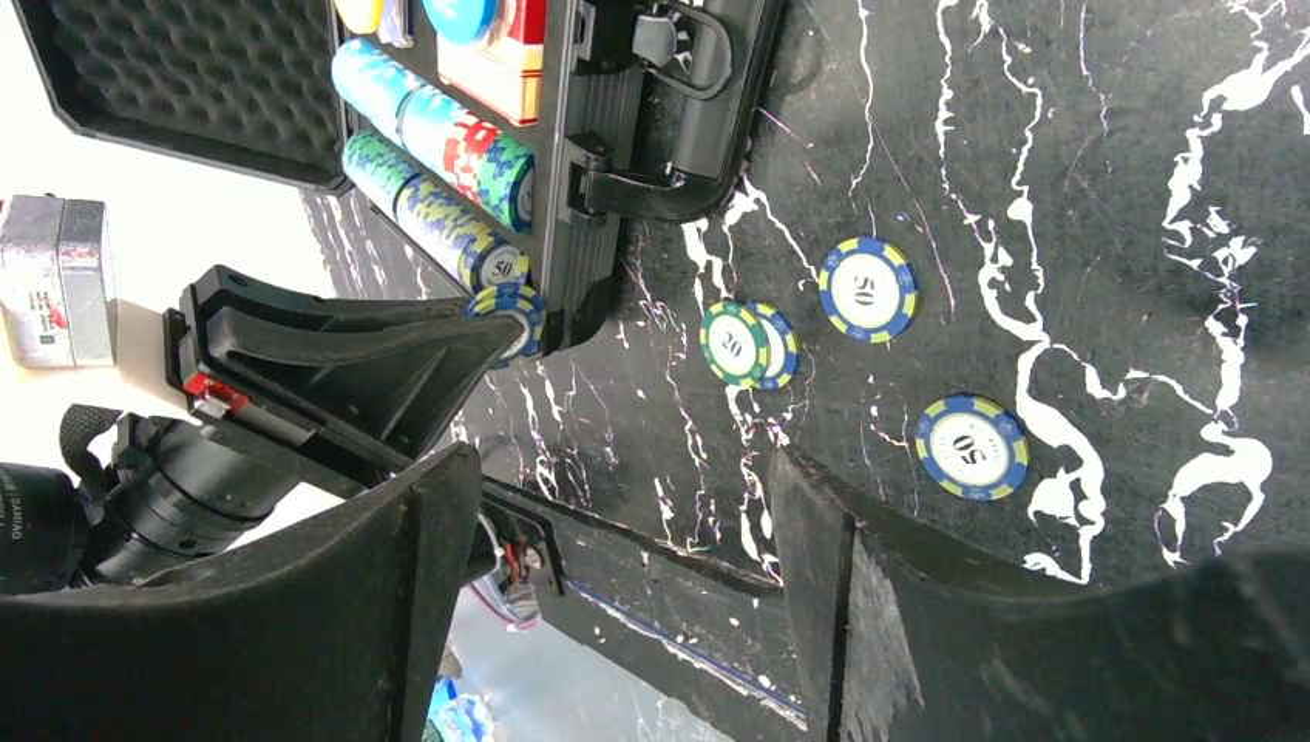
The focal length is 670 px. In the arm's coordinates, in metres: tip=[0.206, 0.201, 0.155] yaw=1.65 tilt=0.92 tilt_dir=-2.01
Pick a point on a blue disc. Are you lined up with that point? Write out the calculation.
Blue disc: at (970, 441)
Where the gripper would land if it went straight down: (933, 307)
Offset right in the picture ~ 0.024 m
Offset up in the picture ~ -0.044 m
Picture right, in the arm's axes = (cos(yaw), sin(yaw)) = (cos(1.65), sin(1.65)) = (-0.079, 0.997)
Picture up, in the arm's axes = (-sin(yaw), cos(yaw)) = (-0.997, -0.079)
Move = offset right * picture right + offset up * picture up = 0.024 * (-0.079, 0.997) + (-0.044) * (-0.997, -0.079) = (0.042, 0.027) m
Target = tip + move = (0.206, 0.201) + (0.042, 0.027) = (0.248, 0.228) m
Distance to move = sqrt(0.042**2 + 0.027**2) = 0.050 m
Lined up (within 0.02 m)? 0.050 >= 0.02, so no
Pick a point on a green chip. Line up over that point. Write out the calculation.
Green chip: at (734, 340)
Where the gripper would land if it went straight down: (933, 307)
Offset right in the picture ~ -0.084 m
Offset up in the picture ~ -0.037 m
Picture right, in the arm's axes = (cos(yaw), sin(yaw)) = (cos(1.65), sin(1.65)) = (-0.079, 0.997)
Picture up, in the arm's axes = (-sin(yaw), cos(yaw)) = (-0.997, -0.079)
Move = offset right * picture right + offset up * picture up = -0.084 * (-0.079, 0.997) + (-0.037) * (-0.997, -0.079) = (0.044, -0.081) m
Target = tip + move = (0.206, 0.201) + (0.044, -0.081) = (0.250, 0.120) m
Distance to move = sqrt(0.044**2 + (-0.081)**2) = 0.092 m
Lined up to begin with (within 0.02 m)? 0.092 >= 0.02, so no
